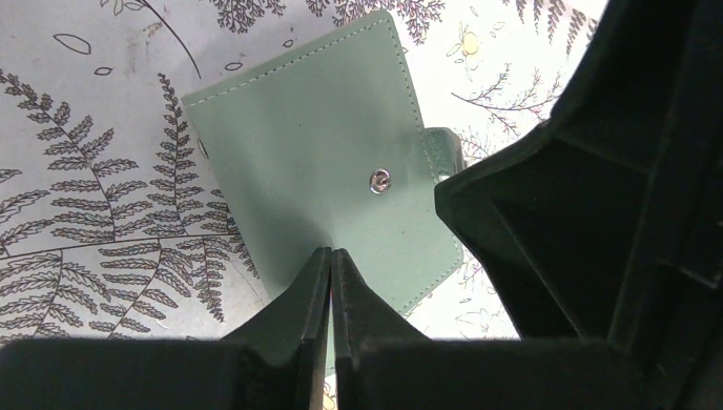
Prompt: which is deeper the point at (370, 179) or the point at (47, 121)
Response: the point at (370, 179)

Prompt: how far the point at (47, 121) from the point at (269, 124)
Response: 6 centimetres

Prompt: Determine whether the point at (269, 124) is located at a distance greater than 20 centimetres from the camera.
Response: no

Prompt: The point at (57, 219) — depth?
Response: 11 centimetres

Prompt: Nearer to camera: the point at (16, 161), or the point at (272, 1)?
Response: the point at (16, 161)

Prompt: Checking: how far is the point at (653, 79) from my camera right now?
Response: 6 centimetres

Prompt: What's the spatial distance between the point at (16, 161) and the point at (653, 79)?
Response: 13 centimetres

